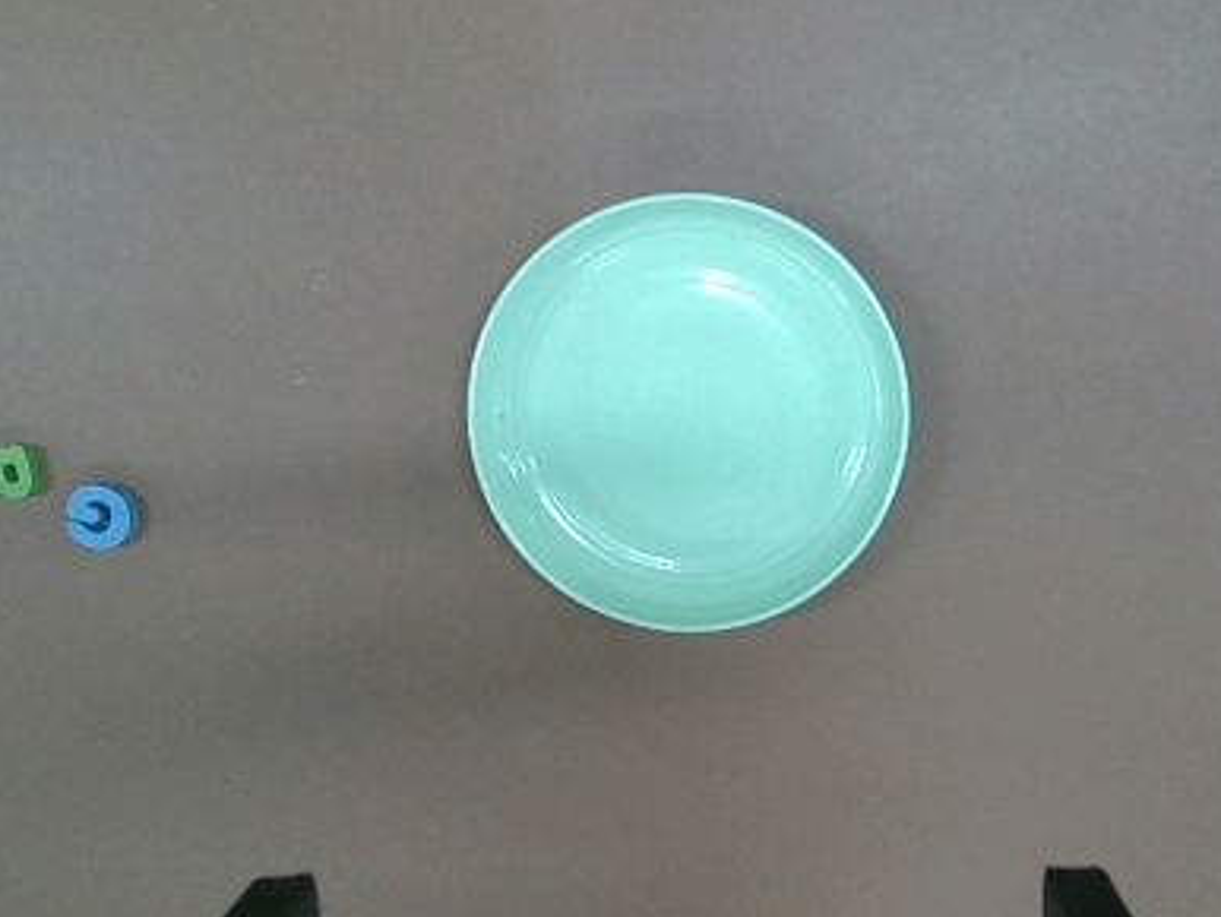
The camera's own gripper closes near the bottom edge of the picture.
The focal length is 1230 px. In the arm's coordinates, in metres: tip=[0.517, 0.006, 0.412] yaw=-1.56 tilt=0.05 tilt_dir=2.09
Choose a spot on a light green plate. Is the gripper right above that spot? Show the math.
Light green plate: at (687, 396)
Spot straight below the gripper: (770, 451)
Offset right in the picture ≈ -0.038 m
Offset up in the picture ≈ 0.026 m
Picture right, in the arm's axes = (cos(yaw), sin(yaw)) = (cos(-1.56), sin(-1.56)) = (0.011, -1.000)
Picture up, in the arm's axes = (-sin(yaw), cos(yaw)) = (1.000, 0.011)
Move = offset right · picture right + offset up · picture up = -0.038 · (0.011, -1.000) + 0.026 · (1.000, 0.011) = (0.026, 0.038) m
Target = tip + move = (0.517, 0.006) + (0.026, 0.038) = (0.543, 0.044) m
Distance to move = √(0.026² + 0.038²) = 0.046 m
Lined up (within 0.02 m)? 0.046 ≥ 0.02, so no
